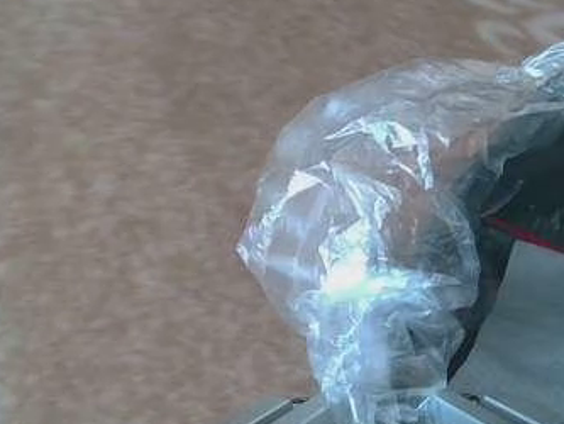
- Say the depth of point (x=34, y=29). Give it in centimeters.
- 48.7 cm.
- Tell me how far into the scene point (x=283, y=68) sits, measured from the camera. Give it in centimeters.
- 49.8 cm.
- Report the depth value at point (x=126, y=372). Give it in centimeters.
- 40.0 cm.
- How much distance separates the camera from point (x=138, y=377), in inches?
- 15.7 in.
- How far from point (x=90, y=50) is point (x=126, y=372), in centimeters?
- 23.0 cm.
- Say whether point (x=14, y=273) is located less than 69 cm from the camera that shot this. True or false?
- True.
